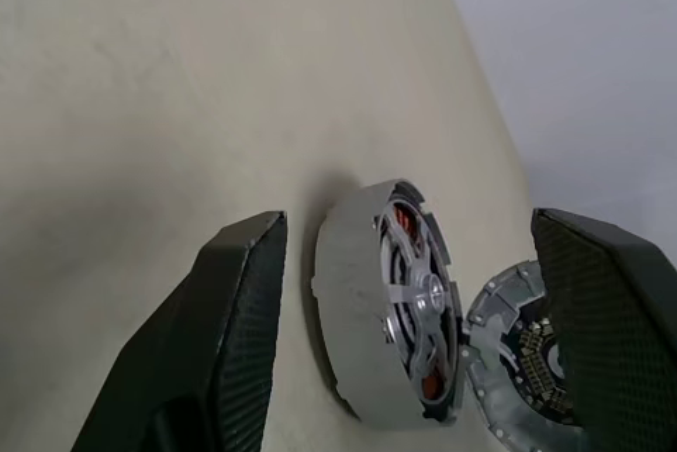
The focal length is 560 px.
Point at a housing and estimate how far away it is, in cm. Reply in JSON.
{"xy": [384, 324], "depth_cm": 17.7}
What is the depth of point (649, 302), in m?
0.068
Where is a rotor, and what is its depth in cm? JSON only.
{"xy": [415, 293], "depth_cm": 20.3}
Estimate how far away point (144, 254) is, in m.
0.126
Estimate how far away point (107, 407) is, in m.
0.060
